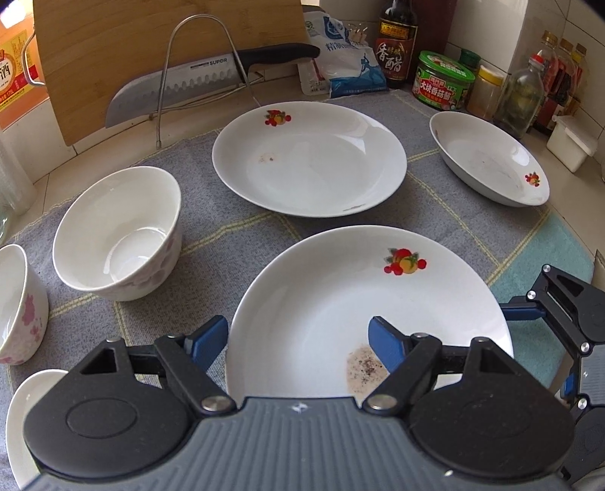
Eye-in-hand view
point (88,90) depth value	21 cm.
camera-to-salt bag at pixel (344,60) distance	35 cm.
more remote of point (360,142) and the large white plate at pixel (340,302)	Point (360,142).
the towel at pixel (235,234) z-depth	22 cm.
closer: the cutting board at pixel (151,49) or point (466,139)	The cutting board at pixel (151,49).
point (122,52) → the large white plate at pixel (340,302) length	35 cm.
the towel at pixel (235,234)–the knife at pixel (182,87) distance	21 cm.
